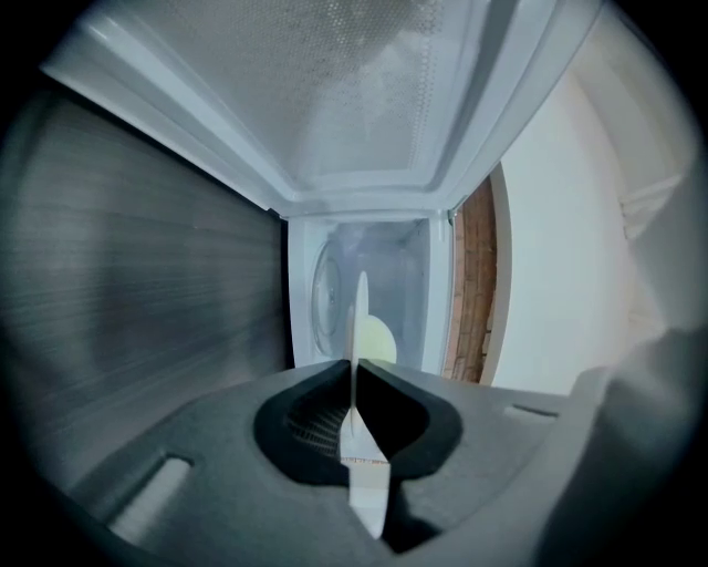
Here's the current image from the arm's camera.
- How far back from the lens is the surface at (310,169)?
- The distance from the camera to the surface at (310,169) is 14.0 cm.
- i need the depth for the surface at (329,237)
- Measured from the camera, the surface at (329,237) is 32.9 cm away.
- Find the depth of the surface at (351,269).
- From the viewpoint of this photo, the surface at (351,269) is 50.1 cm away.
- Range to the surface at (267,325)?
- The camera is separated from the surface at (267,325) by 22.3 cm.
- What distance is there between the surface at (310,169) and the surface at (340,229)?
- The surface at (340,229) lies at a distance from the surface at (310,169) of about 25.1 cm.
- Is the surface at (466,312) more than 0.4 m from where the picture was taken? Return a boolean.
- true
